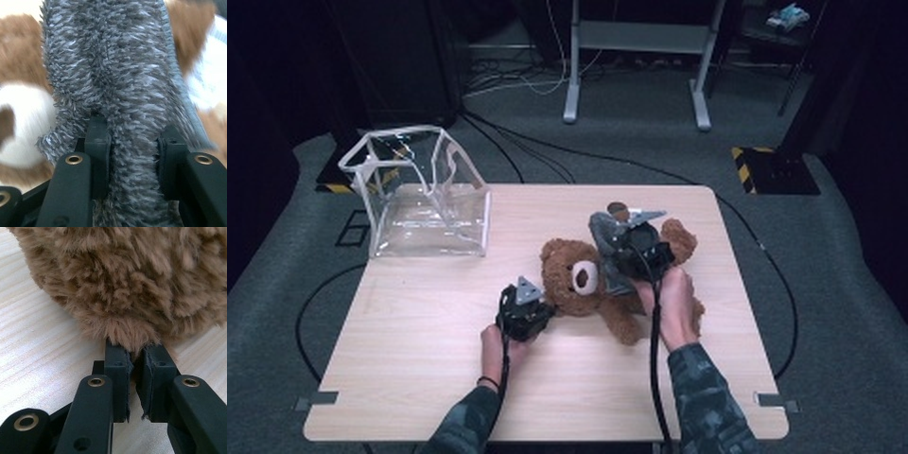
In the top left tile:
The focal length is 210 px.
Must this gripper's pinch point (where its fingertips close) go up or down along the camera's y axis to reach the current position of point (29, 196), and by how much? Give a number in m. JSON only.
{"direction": "down", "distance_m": 0.020}

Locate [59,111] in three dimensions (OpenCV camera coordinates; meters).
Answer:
(-0.026, -0.001, 0.099)

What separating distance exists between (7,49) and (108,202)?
14.0cm

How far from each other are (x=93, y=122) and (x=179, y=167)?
0.039 metres

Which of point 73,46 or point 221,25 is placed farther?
point 221,25

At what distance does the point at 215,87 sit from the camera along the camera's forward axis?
0.990 ft

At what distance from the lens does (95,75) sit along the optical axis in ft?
0.294

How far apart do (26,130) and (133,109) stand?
0.085 metres

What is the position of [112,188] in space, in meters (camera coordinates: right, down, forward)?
(0.000, 0.030, 0.081)

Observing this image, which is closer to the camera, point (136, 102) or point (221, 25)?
point (136, 102)

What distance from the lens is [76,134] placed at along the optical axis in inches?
3.86

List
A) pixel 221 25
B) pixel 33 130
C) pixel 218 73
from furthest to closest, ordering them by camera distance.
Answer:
pixel 221 25, pixel 218 73, pixel 33 130

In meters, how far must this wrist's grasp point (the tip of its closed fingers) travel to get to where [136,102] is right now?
0.033

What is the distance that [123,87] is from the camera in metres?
0.083

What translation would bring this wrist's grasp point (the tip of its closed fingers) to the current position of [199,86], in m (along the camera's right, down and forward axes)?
(0.117, -0.045, 0.186)

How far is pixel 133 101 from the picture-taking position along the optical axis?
8.2cm

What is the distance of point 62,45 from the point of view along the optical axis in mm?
91

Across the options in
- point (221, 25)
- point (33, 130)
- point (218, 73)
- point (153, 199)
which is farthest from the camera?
point (221, 25)

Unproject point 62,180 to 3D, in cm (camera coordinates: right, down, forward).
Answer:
(-1.5, 2.0, 6.1)

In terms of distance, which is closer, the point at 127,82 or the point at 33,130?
the point at 127,82

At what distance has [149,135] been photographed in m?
0.081

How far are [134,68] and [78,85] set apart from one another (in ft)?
0.086

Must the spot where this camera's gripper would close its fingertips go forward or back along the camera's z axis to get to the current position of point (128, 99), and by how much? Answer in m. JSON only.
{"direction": "back", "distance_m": 0.031}

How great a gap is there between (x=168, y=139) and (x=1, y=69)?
136 millimetres

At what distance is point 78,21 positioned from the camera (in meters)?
0.090

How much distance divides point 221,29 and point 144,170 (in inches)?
14.36

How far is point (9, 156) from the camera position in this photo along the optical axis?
13.8cm
